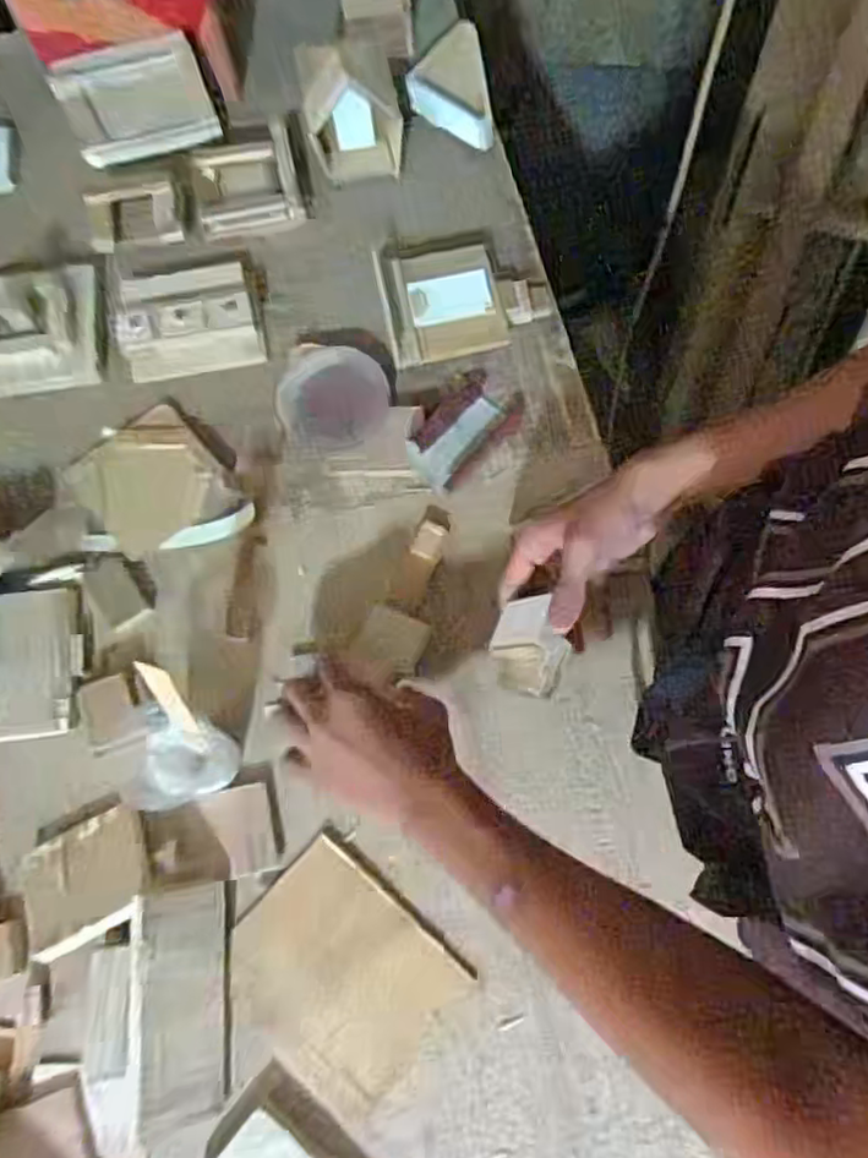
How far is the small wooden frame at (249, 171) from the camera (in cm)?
72.4
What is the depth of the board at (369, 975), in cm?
55.3
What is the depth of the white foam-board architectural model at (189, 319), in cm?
68.5
